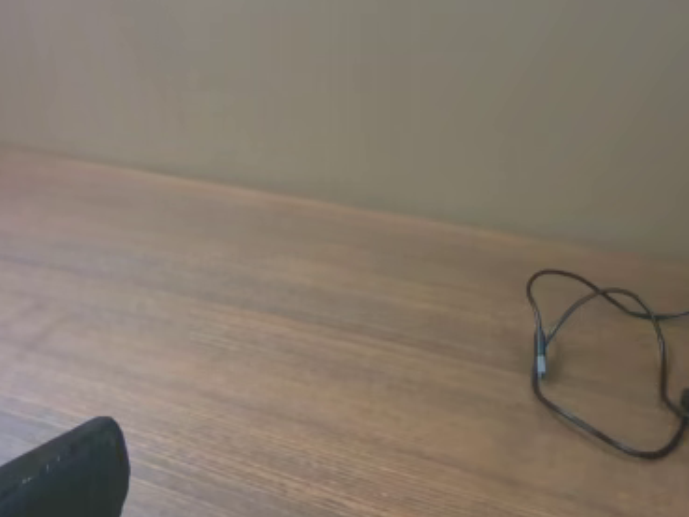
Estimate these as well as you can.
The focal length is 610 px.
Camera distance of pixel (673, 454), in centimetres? It's 34.3 cm away.
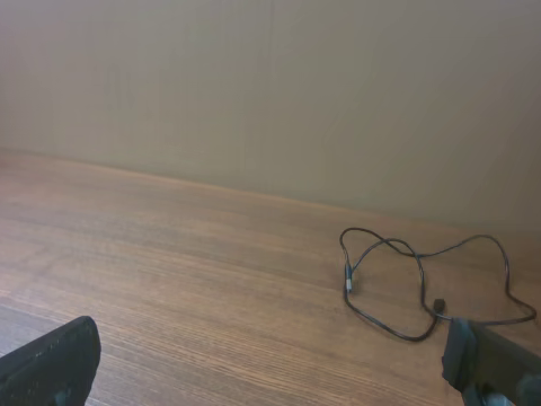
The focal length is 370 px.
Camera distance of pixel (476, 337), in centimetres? It's 8.2 cm away.
